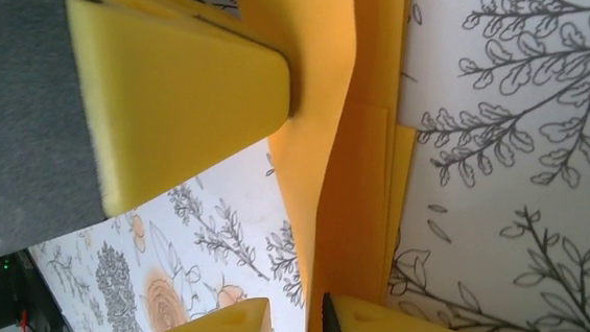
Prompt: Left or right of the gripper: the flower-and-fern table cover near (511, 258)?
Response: Right

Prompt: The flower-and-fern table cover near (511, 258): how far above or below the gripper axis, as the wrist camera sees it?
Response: Up 26mm

